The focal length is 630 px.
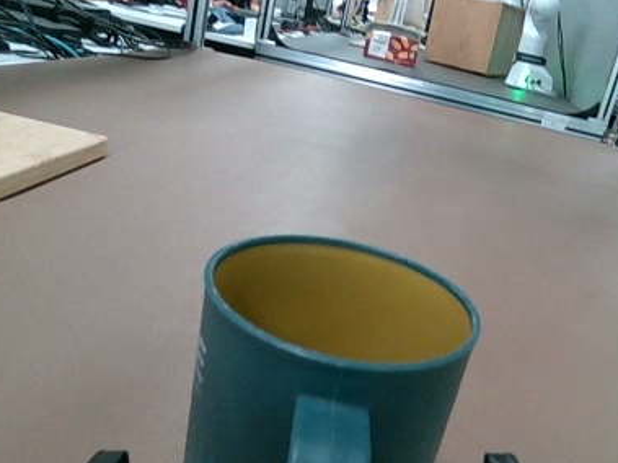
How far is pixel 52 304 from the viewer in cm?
32.9

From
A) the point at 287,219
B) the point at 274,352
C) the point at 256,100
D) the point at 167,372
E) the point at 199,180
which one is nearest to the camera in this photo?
the point at 274,352

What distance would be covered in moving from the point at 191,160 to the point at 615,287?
0.406m

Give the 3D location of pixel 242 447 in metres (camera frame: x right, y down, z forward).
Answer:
(-0.017, 0.055, 0.162)

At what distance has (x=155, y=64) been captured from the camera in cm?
119.0

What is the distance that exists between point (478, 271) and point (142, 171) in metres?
0.300

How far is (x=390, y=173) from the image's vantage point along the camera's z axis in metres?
0.743

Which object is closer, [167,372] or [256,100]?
[167,372]

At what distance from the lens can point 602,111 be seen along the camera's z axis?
1941mm

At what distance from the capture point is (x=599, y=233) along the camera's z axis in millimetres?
671

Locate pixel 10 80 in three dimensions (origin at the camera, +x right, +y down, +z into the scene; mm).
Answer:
(-369, -187, 801)

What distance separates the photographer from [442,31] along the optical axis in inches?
114.50

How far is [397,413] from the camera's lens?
15.6 centimetres

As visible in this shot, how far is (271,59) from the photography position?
200.1 cm

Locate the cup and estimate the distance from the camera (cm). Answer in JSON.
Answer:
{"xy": [323, 434], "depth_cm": 14.2}

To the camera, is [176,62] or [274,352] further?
[176,62]

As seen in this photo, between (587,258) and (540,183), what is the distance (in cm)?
30.9

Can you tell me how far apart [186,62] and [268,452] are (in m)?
1.210
